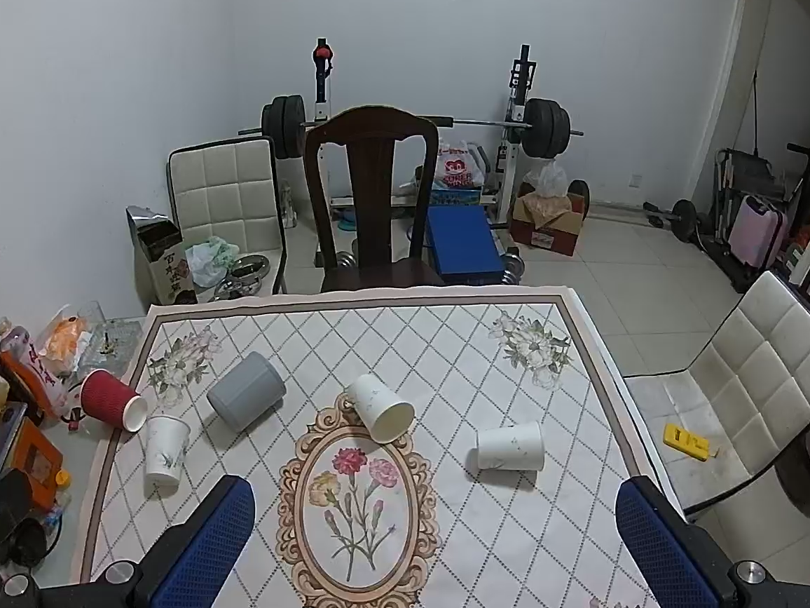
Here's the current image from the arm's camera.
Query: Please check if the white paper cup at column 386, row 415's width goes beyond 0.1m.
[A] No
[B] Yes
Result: A
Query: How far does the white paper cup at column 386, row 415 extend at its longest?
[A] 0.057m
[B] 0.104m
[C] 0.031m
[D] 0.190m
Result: B
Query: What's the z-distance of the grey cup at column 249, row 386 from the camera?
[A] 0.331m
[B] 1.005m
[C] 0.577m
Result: C
